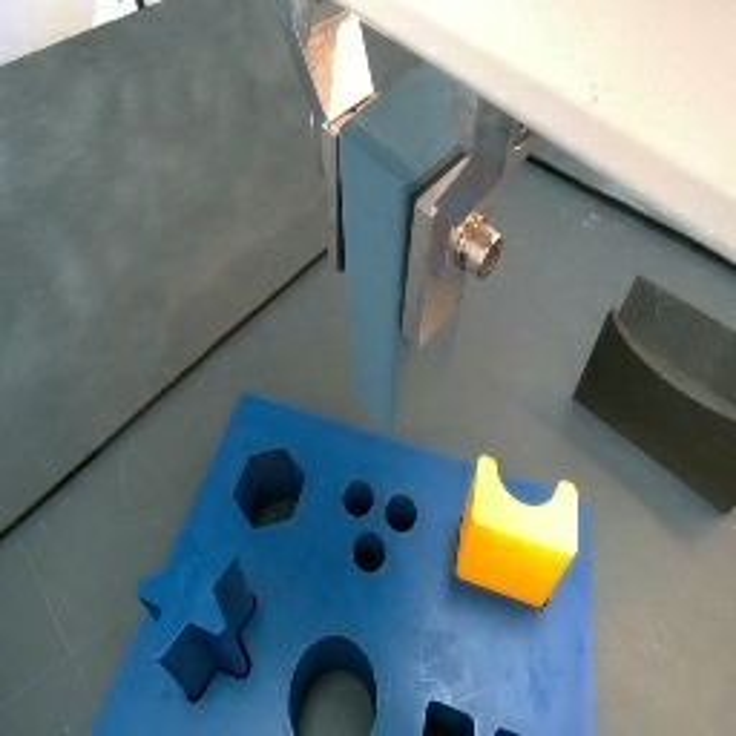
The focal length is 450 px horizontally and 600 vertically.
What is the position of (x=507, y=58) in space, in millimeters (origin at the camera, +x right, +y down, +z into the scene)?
(24, -38, 72)

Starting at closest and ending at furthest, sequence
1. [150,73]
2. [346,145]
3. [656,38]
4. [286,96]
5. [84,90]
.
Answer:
[656,38], [346,145], [84,90], [150,73], [286,96]

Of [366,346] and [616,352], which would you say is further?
[616,352]

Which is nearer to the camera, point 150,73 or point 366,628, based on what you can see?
point 366,628

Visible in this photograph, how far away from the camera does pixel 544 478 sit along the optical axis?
336 mm

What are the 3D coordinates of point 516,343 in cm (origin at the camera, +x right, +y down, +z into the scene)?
(14.0, -1.9, 40.3)

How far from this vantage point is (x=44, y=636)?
0.280 metres

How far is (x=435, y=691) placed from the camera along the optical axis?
22.0 centimetres

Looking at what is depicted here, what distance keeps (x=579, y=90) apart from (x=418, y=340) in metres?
0.084

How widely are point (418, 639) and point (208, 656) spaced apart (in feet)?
0.341

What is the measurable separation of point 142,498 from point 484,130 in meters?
0.316

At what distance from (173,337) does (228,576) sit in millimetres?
218

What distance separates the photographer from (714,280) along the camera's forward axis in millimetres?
444

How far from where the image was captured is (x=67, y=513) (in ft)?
1.057

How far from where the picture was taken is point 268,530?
10.31 inches

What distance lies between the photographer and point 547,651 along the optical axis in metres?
0.229

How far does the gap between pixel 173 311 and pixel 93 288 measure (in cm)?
6.0

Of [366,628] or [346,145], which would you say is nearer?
[346,145]

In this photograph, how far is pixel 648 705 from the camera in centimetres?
26.0

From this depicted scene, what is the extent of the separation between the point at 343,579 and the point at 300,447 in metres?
0.071

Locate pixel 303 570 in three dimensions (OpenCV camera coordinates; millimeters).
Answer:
(-31, 83, 250)

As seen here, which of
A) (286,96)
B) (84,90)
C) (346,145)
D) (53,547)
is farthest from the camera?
(286,96)

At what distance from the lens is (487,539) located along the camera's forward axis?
0.215 m
